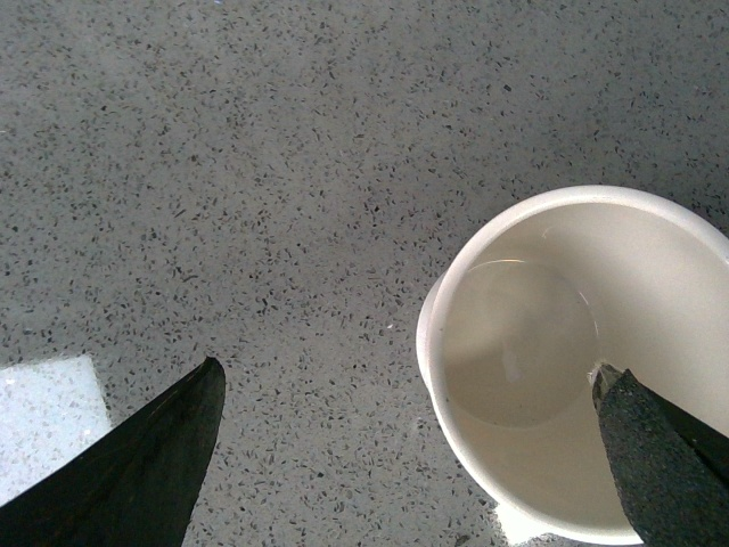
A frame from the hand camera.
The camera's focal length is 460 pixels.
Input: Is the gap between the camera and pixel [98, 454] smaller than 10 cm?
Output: Yes
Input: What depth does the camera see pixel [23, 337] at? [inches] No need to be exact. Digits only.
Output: 8
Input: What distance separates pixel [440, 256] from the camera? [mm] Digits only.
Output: 206
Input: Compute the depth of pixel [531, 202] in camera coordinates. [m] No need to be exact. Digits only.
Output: 0.12
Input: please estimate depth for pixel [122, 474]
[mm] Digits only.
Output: 66
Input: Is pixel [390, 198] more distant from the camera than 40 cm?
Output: No
